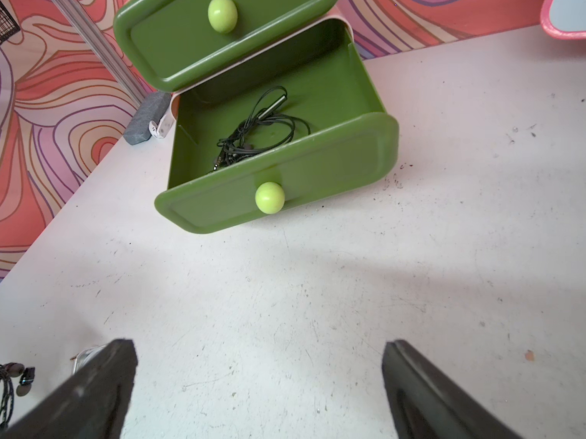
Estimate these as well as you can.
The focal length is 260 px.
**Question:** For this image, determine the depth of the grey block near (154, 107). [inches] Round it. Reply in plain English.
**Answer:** The grey block near (154, 107) sits 26 in from the camera.

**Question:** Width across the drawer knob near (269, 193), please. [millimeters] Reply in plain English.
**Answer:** The span of the drawer knob near (269, 193) from edge to edge is 24 mm.

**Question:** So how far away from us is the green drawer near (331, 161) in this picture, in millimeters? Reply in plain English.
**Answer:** Along the camera's viewing axis, the green drawer near (331, 161) is 198 mm out.

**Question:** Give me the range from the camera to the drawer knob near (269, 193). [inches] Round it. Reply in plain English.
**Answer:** The distance between the lens and the drawer knob near (269, 193) is 8 in.

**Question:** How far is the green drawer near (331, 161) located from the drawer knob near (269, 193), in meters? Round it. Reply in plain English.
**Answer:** In the real scene, the green drawer near (331, 161) and the drawer knob near (269, 193) are separated by 0.05 m, point to point.

